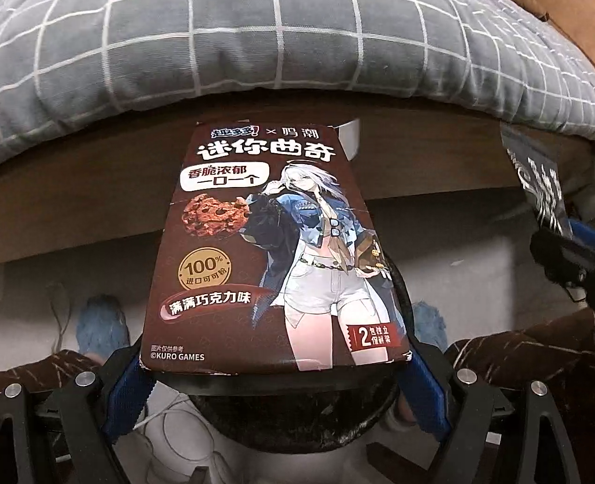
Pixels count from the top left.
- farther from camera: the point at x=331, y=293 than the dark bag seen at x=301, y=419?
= no
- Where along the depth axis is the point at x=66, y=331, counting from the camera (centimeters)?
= 45.8
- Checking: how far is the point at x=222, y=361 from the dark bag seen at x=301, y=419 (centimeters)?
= 26.3
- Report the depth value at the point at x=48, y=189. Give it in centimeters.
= 18.5
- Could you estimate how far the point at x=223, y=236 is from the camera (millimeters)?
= 109
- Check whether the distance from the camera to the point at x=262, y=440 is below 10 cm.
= no
